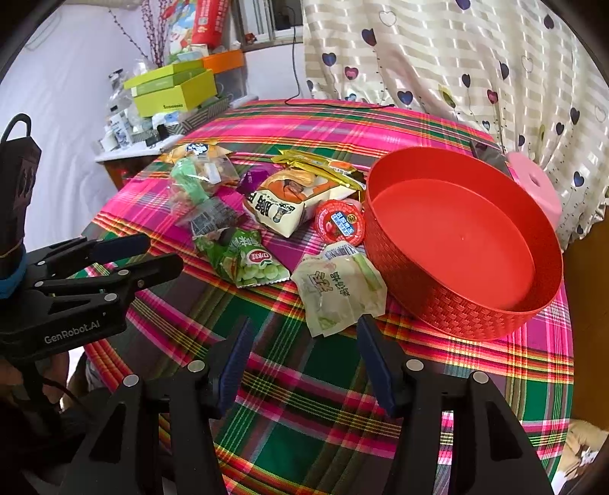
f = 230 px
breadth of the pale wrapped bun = 6.3 centimeters.
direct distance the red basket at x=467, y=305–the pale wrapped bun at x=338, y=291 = 9.0 centimeters.
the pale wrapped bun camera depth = 16.5 centimeters.
